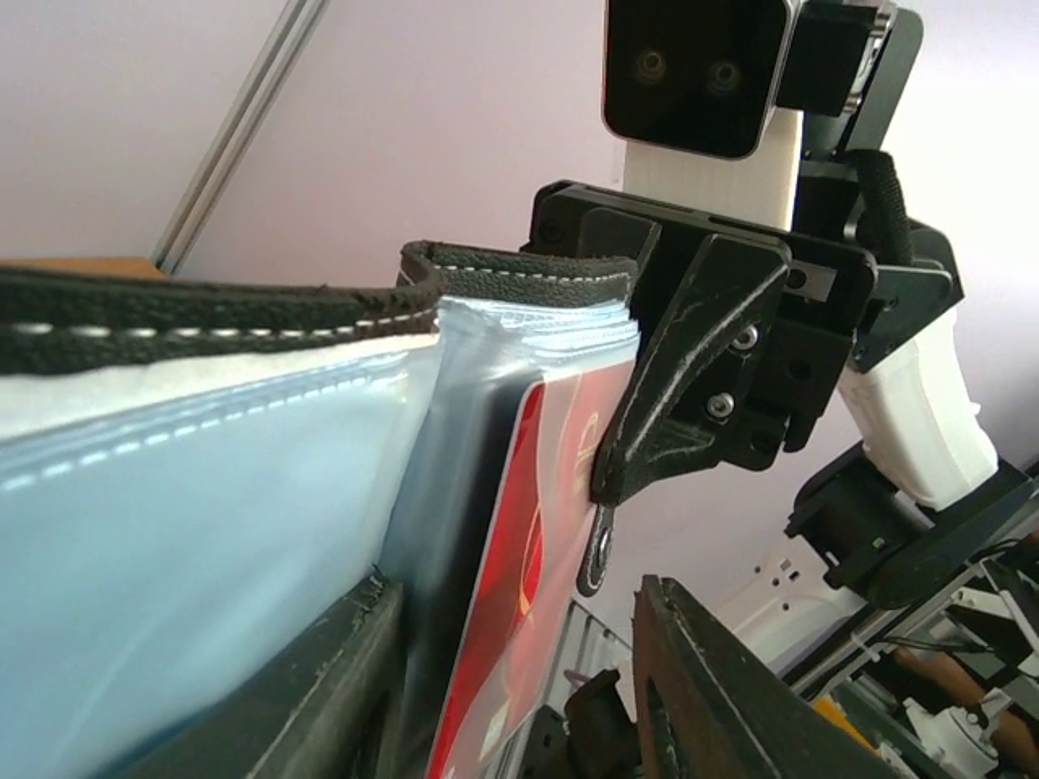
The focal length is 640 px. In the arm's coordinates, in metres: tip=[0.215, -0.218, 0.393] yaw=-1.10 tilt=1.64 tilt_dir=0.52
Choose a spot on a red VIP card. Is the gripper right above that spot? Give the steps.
Red VIP card: pixel (543, 512)
Where the gripper would land: (512, 616)
Offset right in the picture ≈ -0.004 m
Offset up in the picture ≈ 0.009 m
Picture right, in the arm's axes = (cos(yaw), sin(yaw)) = (cos(-1.10), sin(-1.10)) = (0.454, -0.891)
Picture up, in the arm's axes = (-sin(yaw), cos(yaw)) = (0.891, 0.454)
Move = offset right × picture right + offset up × picture up = -0.004 × (0.454, -0.891) + 0.009 × (0.891, 0.454) = (0.006, 0.008) m
Target = tip + move = (0.215, -0.218) + (0.006, 0.008) = (0.221, -0.210) m
Distance to move = √(0.006² + 0.008²) = 0.010 m
Lined up (within 0.02 m)? 0.010 < 0.02, so yes
